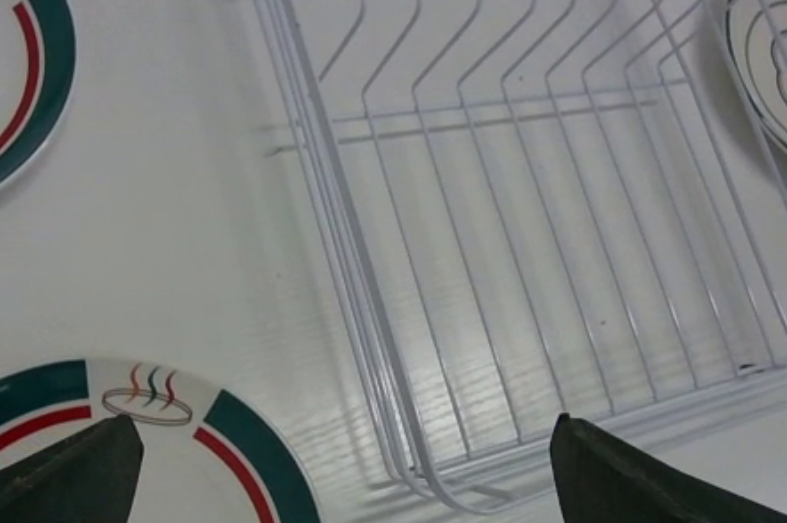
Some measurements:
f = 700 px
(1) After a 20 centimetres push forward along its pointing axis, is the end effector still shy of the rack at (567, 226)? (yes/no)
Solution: yes
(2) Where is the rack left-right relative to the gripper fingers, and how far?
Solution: 12.8 centimetres right
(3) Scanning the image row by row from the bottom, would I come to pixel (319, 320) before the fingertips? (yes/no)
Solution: no
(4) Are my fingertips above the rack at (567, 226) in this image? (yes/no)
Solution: no
